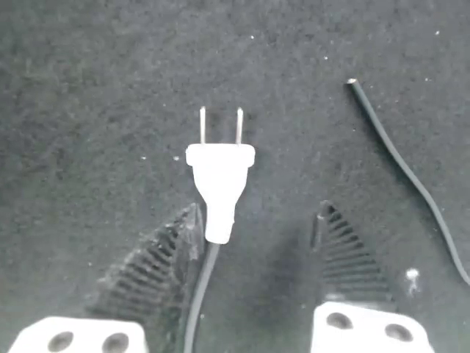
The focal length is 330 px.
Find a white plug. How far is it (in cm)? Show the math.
Position in the image: (221, 165)
Endpoints: (187, 162), (245, 181)
Span in the image = sqrt((245 - 187)^2 + (181 - 162)^2) = 61 px
Actual span ≈ 2.3 cm
Depth = focal length * actual span / span in the image = 330 * 2.3 / 61 = 12.4 cm
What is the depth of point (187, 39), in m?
0.12
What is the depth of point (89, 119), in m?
0.12
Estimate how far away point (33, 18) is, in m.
0.11
